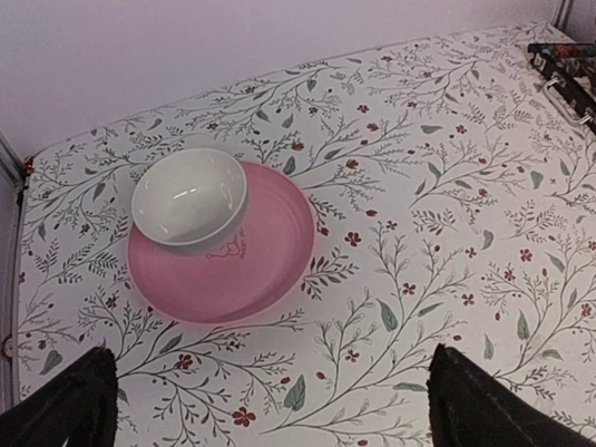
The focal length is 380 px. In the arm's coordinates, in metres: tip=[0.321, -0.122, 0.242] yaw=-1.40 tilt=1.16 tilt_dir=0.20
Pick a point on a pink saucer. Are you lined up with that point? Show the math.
Pink saucer: pixel (224, 285)
Where the gripper would land if lowered straight down: (294, 427)
Gap right in the picture ≈ -0.067 m
Gap up in the picture ≈ 0.137 m
Picture right, in the arm's axes = (cos(yaw), sin(yaw)) = (cos(-1.40), sin(-1.40)) = (0.170, -0.985)
Picture up, in the arm's axes = (-sin(yaw), cos(yaw)) = (0.985, 0.170)
Move = gap right × picture right + gap up × picture up = -0.067 × (0.170, -0.985) + 0.137 × (0.985, 0.170) = (0.124, 0.089) m
Target = tip + move = (0.321, -0.122) + (0.124, 0.089) = (0.445, -0.033) m
Length of the move = √(0.124² + 0.089²) = 0.153 m
Lined up (within 0.02 m)? 0.153 ≥ 0.02, so no
